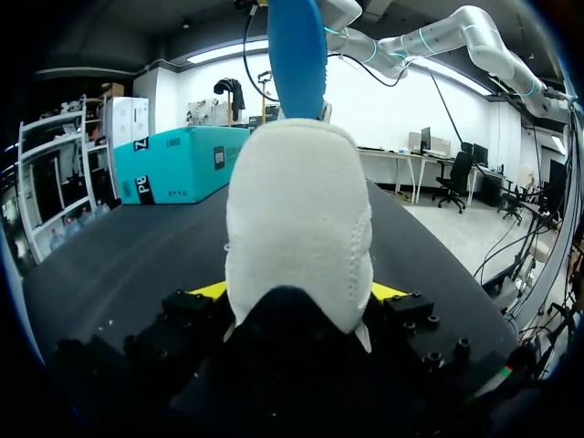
How far does the spot at pixel [404, 265] lie from the point of view of this shot (inches)?
6.9

How far apart are the spot at pixel [264, 81] and the spot at pixel [220, 63] in real space, point to point (inches)?
61.8

What is the depth value of the spot at pixel [248, 199] (inches)?
2.5

Tell me whether the spot at pixel [220, 63] is closer to the camera than the spot at pixel [264, 81]. (yes/no)
no

